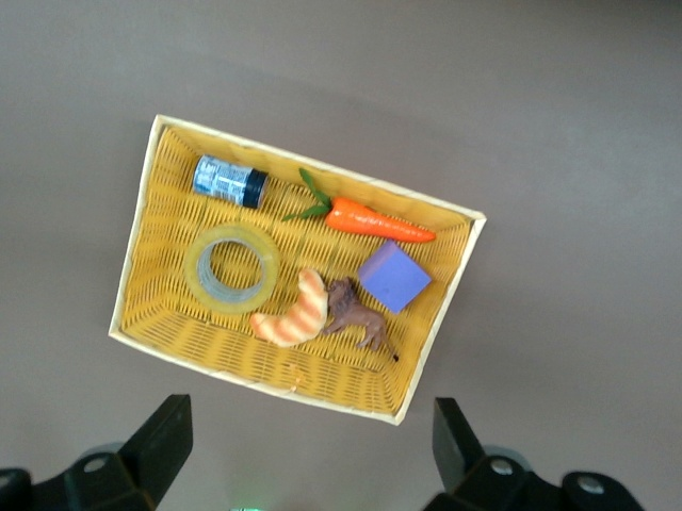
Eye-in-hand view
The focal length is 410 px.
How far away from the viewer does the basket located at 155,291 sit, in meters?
The basket located at 155,291 is at a depth of 0.544 meters.

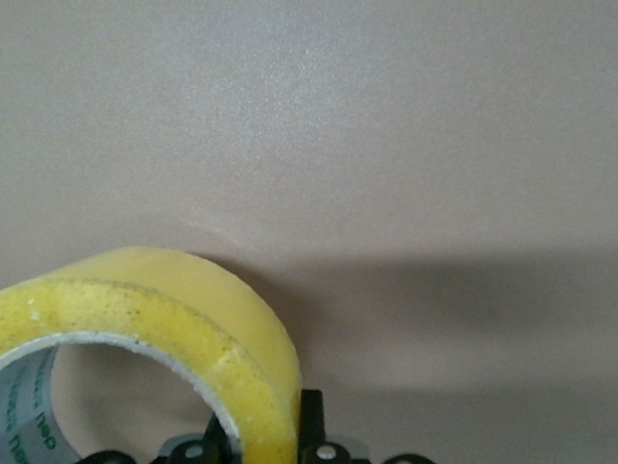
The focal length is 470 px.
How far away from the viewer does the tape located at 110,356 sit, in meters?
The tape located at 110,356 is at a depth of 0.197 meters.

